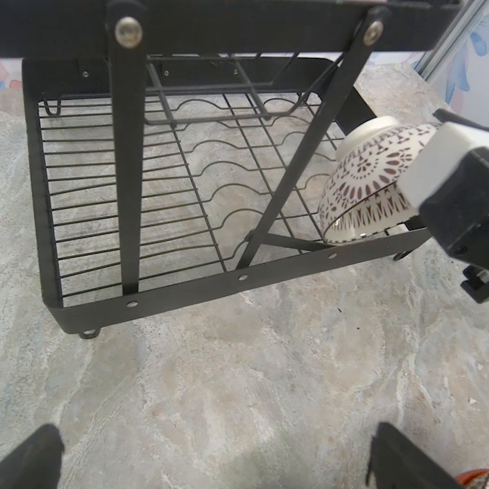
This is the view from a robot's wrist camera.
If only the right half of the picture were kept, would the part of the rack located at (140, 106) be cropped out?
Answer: Yes
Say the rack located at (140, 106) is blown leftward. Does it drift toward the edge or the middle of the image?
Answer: The edge
